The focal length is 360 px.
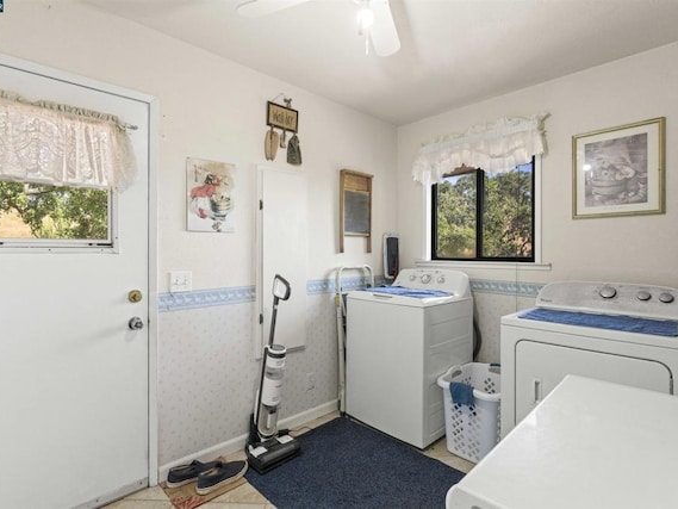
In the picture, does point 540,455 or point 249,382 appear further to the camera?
point 249,382

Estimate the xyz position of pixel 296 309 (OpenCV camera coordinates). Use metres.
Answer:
(-0.32, 0.41, 2.69)

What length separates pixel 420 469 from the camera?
2215 millimetres

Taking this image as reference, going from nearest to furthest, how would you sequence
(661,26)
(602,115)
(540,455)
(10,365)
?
(540,455)
(10,365)
(661,26)
(602,115)

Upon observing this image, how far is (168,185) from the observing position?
6.87 ft

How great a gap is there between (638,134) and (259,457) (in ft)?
10.0

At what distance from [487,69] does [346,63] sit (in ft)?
3.16

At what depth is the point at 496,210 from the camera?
9.88 feet

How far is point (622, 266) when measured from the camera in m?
2.31

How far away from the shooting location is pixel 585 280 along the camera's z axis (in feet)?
7.99

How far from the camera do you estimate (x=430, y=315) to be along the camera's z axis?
242 centimetres

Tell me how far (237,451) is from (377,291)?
1.45 metres

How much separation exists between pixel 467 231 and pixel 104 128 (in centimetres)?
272

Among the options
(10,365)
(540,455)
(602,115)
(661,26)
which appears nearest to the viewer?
(540,455)

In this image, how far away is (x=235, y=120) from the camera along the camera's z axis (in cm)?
238

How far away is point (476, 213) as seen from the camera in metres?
3.11

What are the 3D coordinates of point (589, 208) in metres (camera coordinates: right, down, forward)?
(1.67, -0.31, 2.43)

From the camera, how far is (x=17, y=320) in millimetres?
1643

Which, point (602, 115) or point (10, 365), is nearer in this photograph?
point (10, 365)

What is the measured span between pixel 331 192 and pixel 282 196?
0.51m

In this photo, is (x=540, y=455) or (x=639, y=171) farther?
(x=639, y=171)

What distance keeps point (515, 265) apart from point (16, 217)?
304cm

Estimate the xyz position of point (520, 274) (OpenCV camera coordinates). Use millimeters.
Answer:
(1359, 152, 2733)
